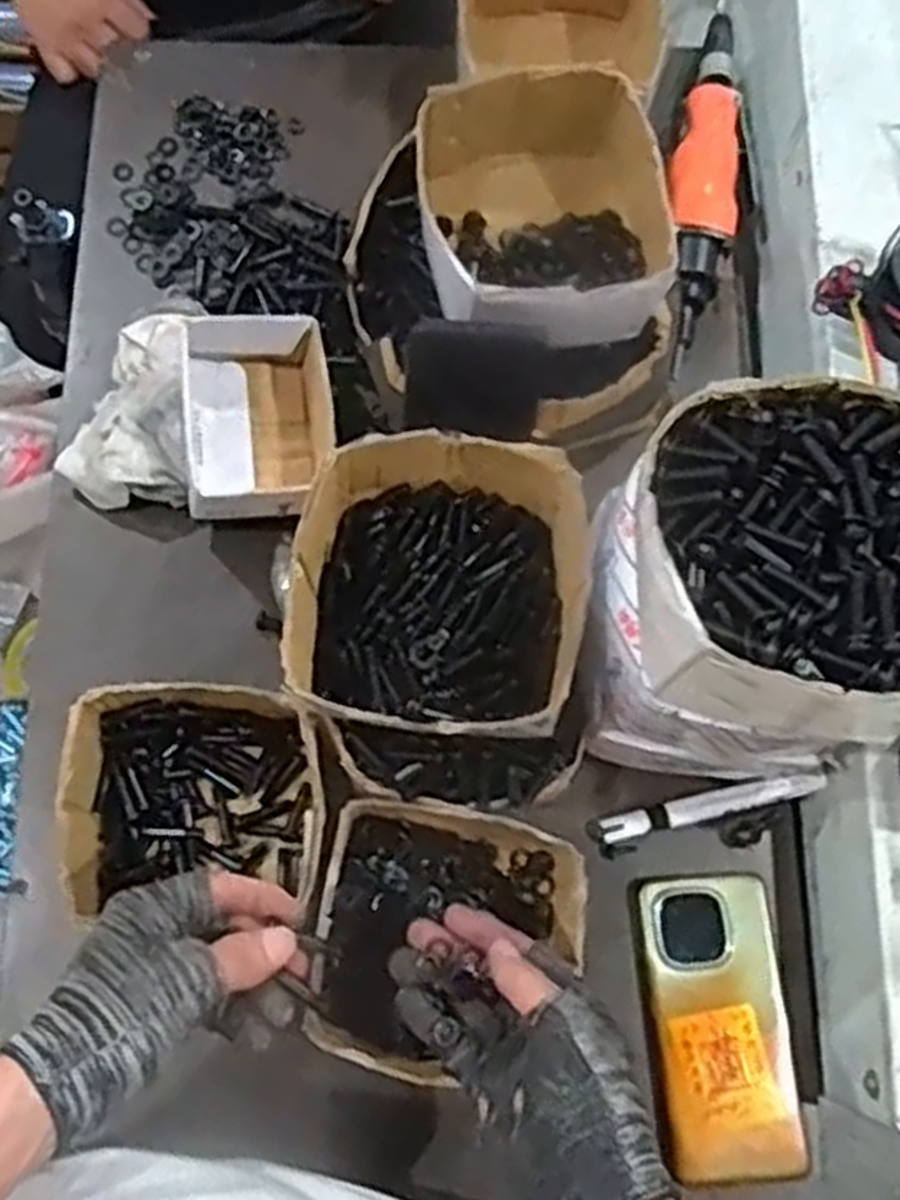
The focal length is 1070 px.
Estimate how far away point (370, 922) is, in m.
0.57
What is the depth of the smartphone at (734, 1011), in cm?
62.3
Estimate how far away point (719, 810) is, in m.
0.65
